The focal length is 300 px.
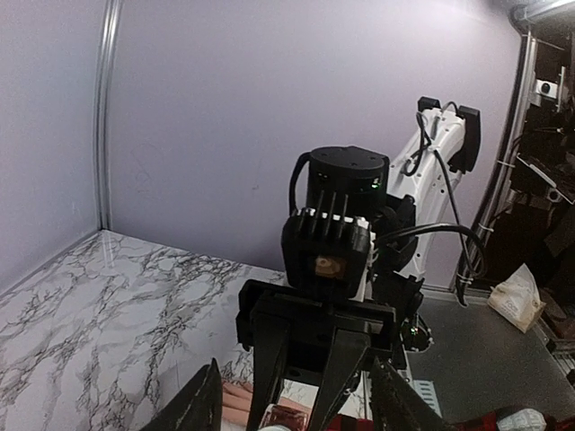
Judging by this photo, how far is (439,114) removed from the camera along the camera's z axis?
0.37 meters

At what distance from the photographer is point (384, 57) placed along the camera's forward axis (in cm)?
56.4

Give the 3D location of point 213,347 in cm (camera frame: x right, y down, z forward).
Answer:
(-13.1, 20.5, 45.7)

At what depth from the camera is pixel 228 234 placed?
29.84 inches

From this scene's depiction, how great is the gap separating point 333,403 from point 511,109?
0.73 m

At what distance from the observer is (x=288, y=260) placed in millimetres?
135

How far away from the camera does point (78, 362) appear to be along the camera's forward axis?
352 mm

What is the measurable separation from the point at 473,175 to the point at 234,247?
61.9 centimetres

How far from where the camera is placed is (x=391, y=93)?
59.1 centimetres

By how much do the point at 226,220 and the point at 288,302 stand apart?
0.59 metres

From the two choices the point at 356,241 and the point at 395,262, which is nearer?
the point at 356,241

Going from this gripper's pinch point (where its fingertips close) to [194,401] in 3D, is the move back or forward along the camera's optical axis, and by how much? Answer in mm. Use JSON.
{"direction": "back", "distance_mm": 25}

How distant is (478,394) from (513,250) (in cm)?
43.9

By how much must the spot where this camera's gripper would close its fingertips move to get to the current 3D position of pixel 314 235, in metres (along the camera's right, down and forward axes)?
(0.007, -0.048, 0.025)

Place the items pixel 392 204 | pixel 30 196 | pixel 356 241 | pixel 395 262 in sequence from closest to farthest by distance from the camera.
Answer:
pixel 356 241
pixel 395 262
pixel 392 204
pixel 30 196

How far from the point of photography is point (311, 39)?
57.0cm

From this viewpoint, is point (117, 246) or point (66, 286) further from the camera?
point (117, 246)

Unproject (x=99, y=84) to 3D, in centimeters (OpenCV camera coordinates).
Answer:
(-50.8, -35.9, 62.8)

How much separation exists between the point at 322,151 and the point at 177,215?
62.1 cm

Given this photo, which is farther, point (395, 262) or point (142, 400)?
point (142, 400)

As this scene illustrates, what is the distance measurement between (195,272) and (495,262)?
0.76 meters

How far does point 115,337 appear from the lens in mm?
422

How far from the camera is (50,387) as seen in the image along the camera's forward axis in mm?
294

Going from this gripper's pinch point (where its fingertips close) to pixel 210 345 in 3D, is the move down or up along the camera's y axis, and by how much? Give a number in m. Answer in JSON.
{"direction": "down", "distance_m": 0.151}

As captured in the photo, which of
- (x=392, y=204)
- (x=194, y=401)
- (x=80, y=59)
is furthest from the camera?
(x=80, y=59)

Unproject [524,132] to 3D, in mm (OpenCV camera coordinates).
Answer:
(532, -206, 539)

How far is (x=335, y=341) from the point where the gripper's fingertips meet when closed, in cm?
6.8
